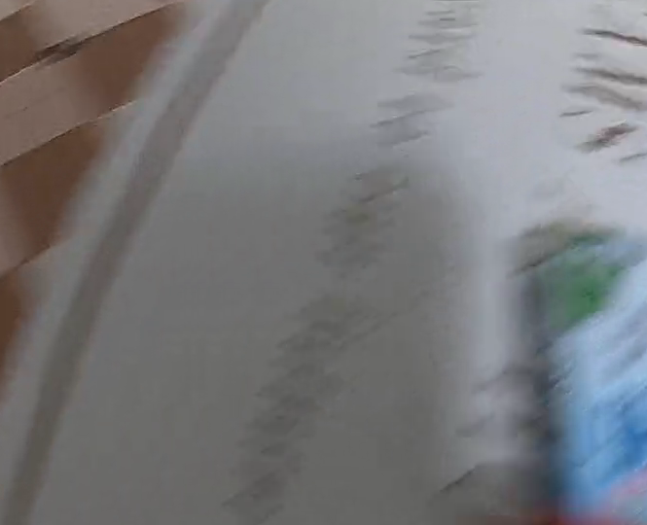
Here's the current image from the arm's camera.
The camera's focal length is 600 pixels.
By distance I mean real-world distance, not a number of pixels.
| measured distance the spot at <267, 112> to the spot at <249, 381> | 10 centimeters |
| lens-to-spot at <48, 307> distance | 21 centimeters |
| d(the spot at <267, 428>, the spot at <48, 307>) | 10 centimeters |
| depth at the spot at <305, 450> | 17 centimeters |
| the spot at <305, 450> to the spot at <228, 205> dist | 9 centimeters |
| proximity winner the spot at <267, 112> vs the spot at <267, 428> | the spot at <267, 428> |
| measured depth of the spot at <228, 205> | 21 centimeters |
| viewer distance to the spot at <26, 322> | 20 centimeters |
